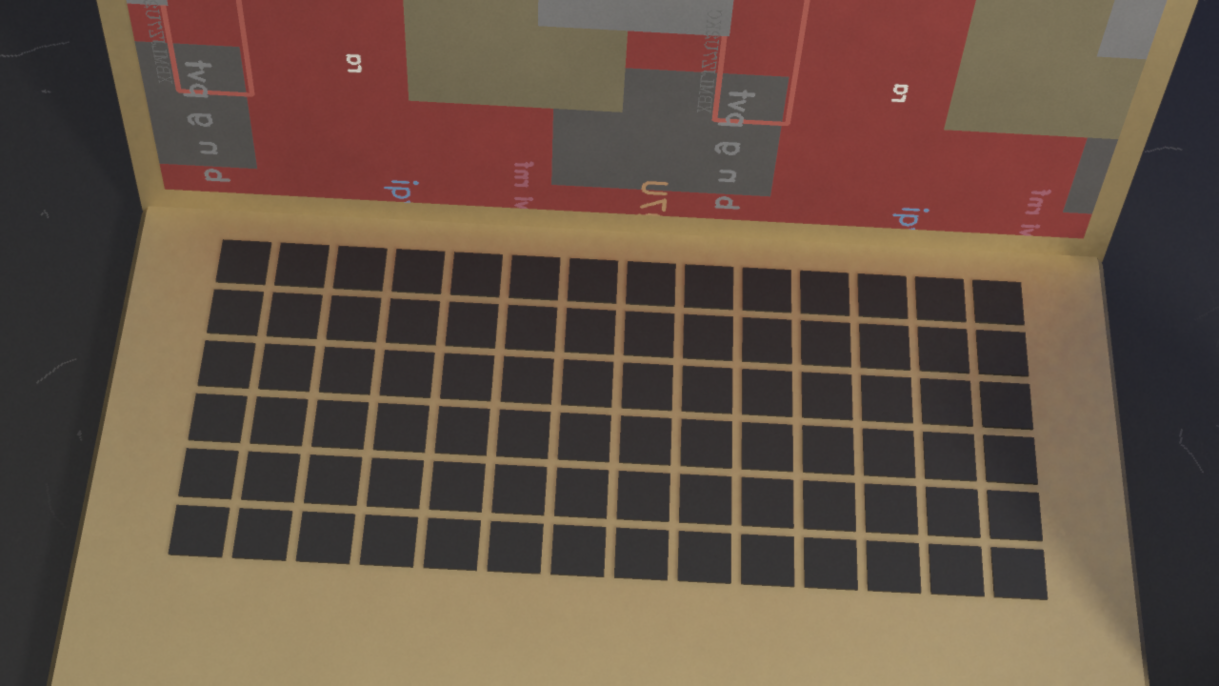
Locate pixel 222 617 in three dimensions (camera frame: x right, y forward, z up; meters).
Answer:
(-0.113, 0.522, -0.081)

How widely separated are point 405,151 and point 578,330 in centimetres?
7.9

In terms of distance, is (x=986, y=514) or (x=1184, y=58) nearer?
(x=986, y=514)

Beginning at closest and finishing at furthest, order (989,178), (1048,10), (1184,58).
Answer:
(1048,10) → (989,178) → (1184,58)

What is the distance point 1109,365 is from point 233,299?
283 mm

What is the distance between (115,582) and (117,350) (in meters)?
0.079

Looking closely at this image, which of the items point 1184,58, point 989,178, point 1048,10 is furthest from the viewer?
point 1184,58

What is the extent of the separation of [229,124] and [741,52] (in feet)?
0.533

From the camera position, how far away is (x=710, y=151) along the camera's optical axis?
56.3 cm

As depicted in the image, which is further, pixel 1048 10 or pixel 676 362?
pixel 676 362

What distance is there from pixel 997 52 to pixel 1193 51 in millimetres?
160

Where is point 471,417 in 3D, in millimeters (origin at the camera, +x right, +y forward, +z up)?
(-43, 556, -23)

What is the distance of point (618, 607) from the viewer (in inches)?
20.79

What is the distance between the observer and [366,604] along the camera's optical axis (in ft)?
1.725

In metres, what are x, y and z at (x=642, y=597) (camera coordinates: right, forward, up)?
(0.010, 0.530, -0.076)

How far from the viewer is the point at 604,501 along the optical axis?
0.544 m

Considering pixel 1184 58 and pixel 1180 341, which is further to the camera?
pixel 1184 58

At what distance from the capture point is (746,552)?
1.762ft

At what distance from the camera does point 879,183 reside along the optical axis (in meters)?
0.572

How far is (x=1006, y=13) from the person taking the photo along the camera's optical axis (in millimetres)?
519

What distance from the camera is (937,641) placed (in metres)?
0.526

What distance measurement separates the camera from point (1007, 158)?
56.2 centimetres

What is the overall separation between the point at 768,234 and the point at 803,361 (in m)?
0.048
